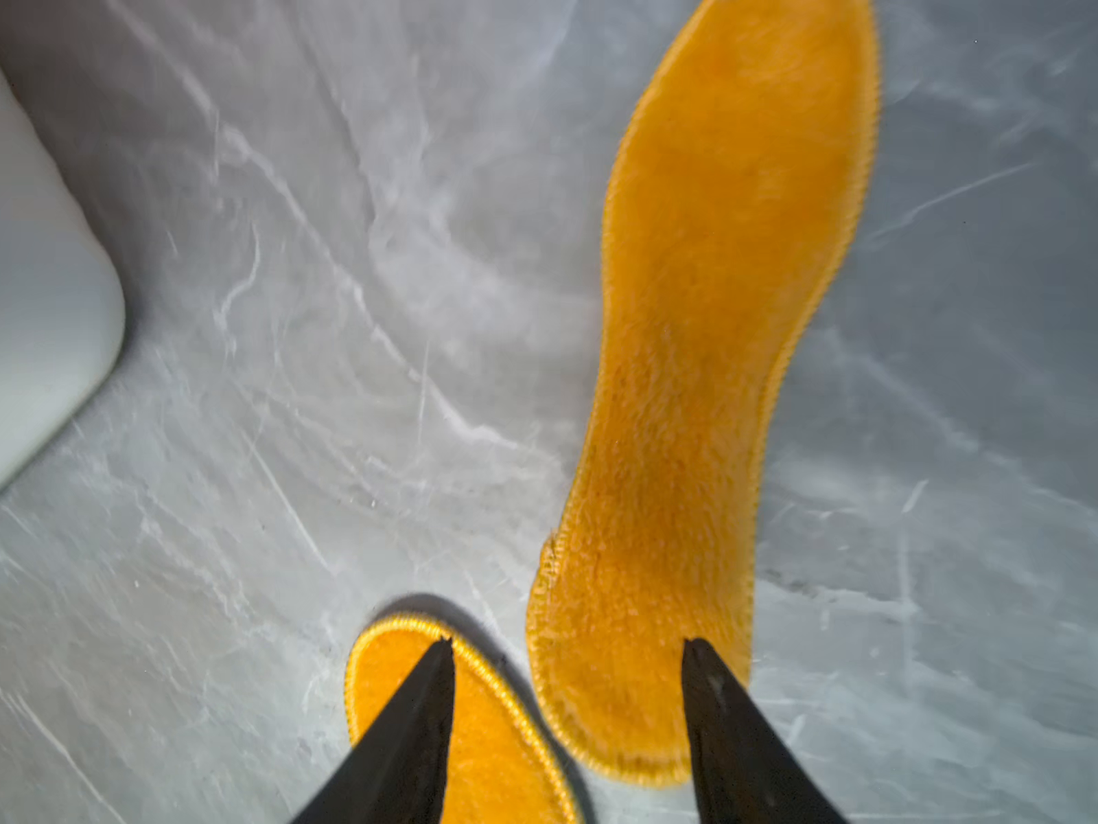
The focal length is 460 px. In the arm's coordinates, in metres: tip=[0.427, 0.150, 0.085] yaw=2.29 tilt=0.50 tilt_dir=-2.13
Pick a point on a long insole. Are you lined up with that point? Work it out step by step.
Long insole: at (722, 320)
Spot straight below the gripper: (602, 555)
Offset right in the image: about 0.040 m
Offset up in the image: about 0.077 m
Image right, in the arm's axes = (cos(yaw), sin(yaw)) = (cos(2.29), sin(2.29)) = (-0.659, 0.752)
Image up, in the arm's axes = (-sin(yaw), cos(yaw)) = (-0.752, -0.659)
Move = offset right * image right + offset up * image up = 0.040 * (-0.659, 0.752) + 0.077 * (-0.752, -0.659) = (-0.084, -0.021) m
Goal = tip + move = (0.427, 0.150) + (-0.084, -0.021) = (0.343, 0.129) m
Length of the move = sqrt((-0.084)^2 + (-0.021)^2) = 0.087 m
Lined up (within 0.02 m)? 0.087 >= 0.02, so no
